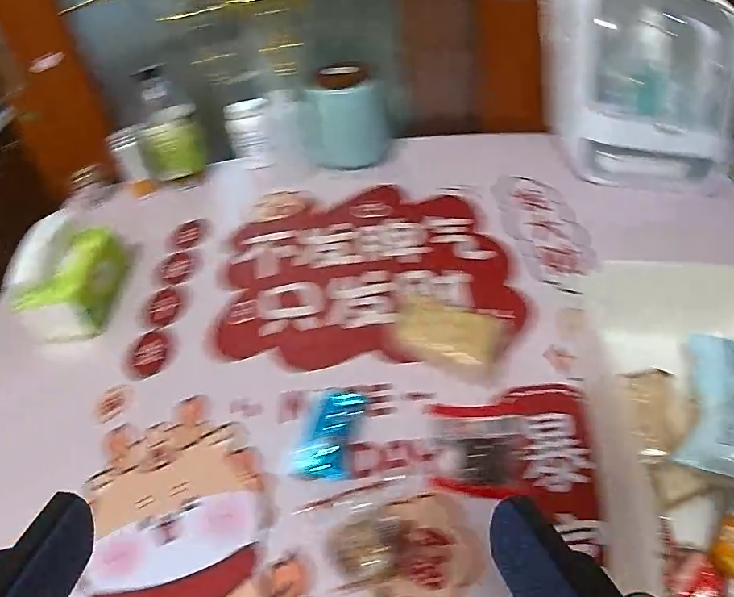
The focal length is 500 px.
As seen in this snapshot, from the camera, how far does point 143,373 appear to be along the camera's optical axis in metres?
0.45

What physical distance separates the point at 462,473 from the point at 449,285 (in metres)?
0.21

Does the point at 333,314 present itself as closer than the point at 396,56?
Yes

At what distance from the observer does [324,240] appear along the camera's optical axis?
57.6 cm

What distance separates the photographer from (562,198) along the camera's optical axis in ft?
1.99

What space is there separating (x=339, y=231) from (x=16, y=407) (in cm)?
42.5

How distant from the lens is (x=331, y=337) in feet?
1.53

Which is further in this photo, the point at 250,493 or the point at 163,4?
the point at 163,4

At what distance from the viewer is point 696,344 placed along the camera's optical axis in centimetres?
35.8

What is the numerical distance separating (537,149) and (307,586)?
2.160 ft

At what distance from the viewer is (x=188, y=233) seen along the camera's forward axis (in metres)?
0.62

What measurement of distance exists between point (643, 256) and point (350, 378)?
14.84 inches

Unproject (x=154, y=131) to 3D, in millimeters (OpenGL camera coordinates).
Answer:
(-293, 249, -637)

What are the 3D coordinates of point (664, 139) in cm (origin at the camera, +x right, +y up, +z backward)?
(39.3, 21.5, -54.1)

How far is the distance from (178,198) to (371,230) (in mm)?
313

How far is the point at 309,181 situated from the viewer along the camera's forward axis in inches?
26.72

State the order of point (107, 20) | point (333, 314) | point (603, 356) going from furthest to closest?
point (107, 20) > point (333, 314) > point (603, 356)

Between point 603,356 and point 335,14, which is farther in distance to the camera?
point 335,14

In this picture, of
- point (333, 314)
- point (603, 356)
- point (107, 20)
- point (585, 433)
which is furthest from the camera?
point (107, 20)

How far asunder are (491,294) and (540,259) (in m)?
0.08

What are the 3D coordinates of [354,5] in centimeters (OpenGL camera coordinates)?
(0.0, 43.5, -64.3)

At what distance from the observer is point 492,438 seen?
0.37 meters

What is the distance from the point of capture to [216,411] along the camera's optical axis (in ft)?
1.36
